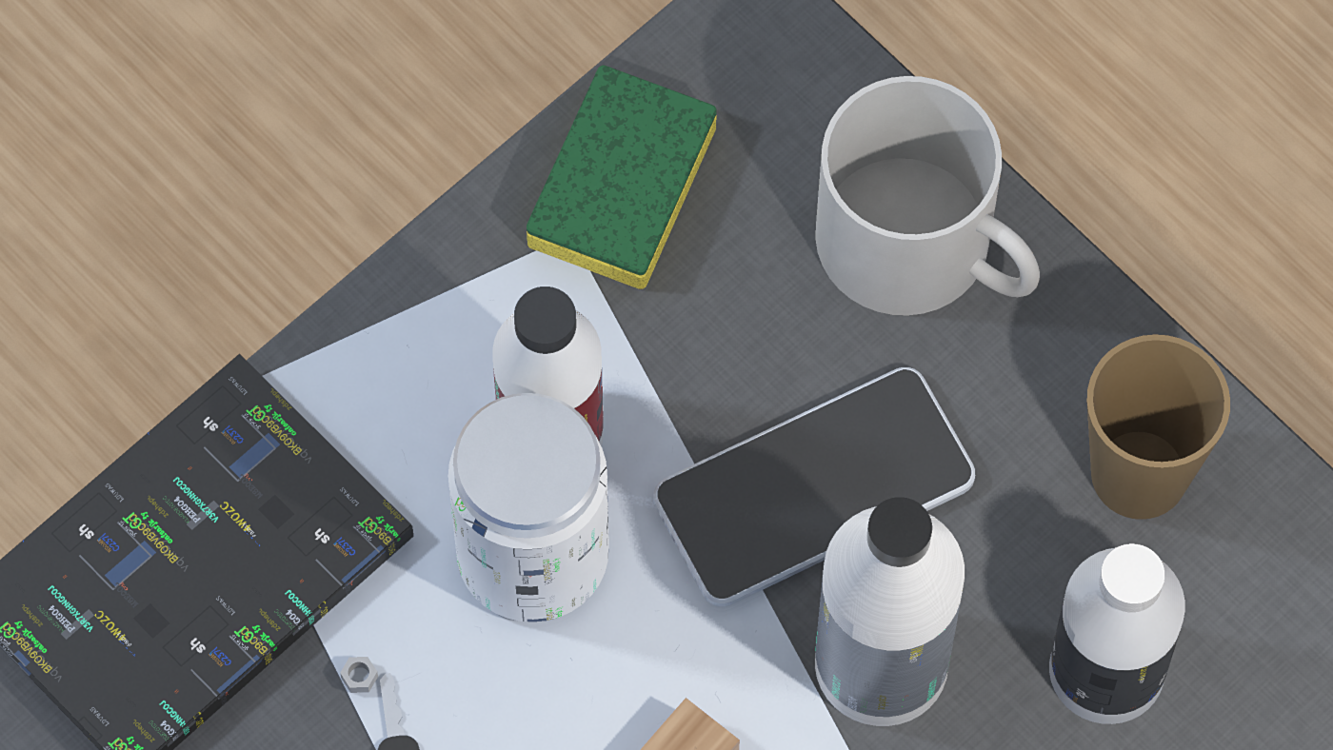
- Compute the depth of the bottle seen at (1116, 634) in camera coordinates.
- About 2.30 m
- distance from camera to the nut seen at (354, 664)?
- About 2.41 m
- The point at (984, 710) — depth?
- About 2.41 m
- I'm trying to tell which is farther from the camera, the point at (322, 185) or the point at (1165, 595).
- The point at (322, 185)
